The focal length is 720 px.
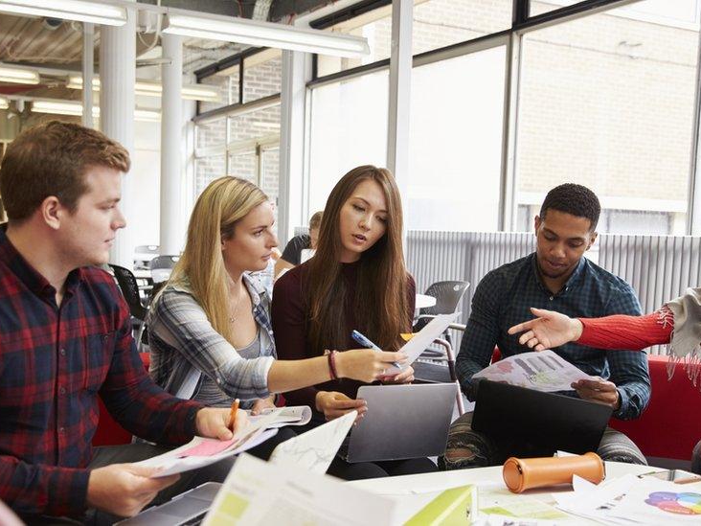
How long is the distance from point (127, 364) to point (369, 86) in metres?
6.65

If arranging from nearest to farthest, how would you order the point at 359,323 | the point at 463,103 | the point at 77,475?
the point at 77,475 → the point at 359,323 → the point at 463,103

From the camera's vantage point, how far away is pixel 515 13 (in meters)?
6.12

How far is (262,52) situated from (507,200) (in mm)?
4784

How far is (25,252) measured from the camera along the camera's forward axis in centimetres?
159

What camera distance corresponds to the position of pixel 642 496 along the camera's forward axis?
62.5 inches

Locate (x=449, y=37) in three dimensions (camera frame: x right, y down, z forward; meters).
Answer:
(0.93, -2.12, 6.89)

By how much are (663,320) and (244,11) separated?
714 cm

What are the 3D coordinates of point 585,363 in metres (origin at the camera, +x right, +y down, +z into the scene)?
(0.82, 0.35, 2.58)

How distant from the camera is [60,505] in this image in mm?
1406

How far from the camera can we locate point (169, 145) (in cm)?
916

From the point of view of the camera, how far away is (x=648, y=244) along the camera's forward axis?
4804 millimetres

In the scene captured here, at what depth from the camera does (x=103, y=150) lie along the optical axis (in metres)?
1.66

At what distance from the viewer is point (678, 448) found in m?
2.64

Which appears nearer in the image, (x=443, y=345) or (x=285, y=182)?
(x=443, y=345)

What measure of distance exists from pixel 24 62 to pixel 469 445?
37.9 ft

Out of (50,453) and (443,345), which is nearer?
(50,453)

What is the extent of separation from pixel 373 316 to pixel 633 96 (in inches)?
144

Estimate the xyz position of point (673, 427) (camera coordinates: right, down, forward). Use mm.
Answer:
(1157, 591, 2660)

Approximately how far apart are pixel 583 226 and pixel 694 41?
2993 mm

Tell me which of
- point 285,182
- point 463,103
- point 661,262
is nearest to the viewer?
point 661,262

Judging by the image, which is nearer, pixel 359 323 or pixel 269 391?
pixel 269 391

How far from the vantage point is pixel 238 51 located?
33.7ft
